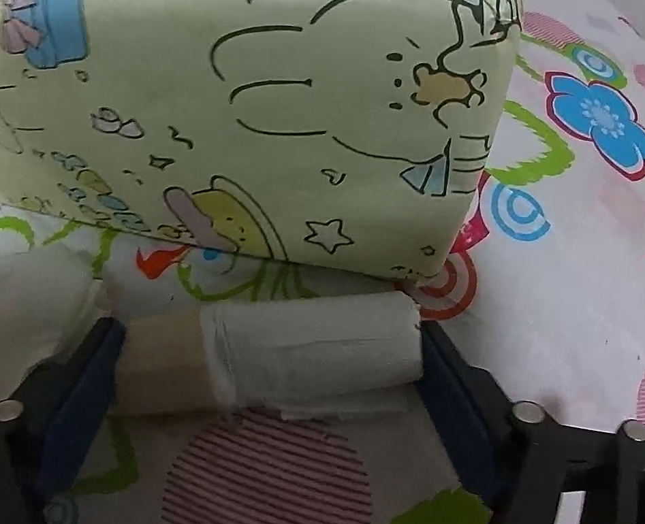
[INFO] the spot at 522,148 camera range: 6.6 inches
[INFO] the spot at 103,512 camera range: 3.7 inches
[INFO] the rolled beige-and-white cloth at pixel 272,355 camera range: 4.1 inches
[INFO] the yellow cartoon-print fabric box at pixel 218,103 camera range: 3.1 inches
